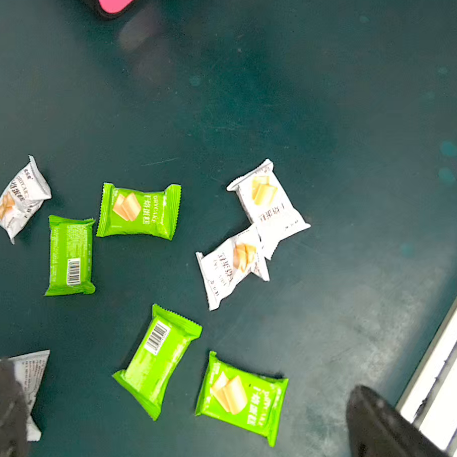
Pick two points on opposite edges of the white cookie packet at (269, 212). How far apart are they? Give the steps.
Real size ~ 7.1 cm
Edge pixels: (247, 174), (285, 238)
Size in pixels = sqrt((285 - 247)**2 + (238 - 174)**2) = 74 px
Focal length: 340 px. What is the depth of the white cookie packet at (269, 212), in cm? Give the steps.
Distance = focal length * real size / size in pixels = 340 * 7.1 / 74 = 32.6 cm
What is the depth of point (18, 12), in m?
0.461
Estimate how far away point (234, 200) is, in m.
0.360
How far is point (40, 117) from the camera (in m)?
0.415
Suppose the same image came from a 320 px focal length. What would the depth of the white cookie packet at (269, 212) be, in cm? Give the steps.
Distance = focal length * real size / size in pixels = 320 * 7.1 / 74 = 30.7 cm
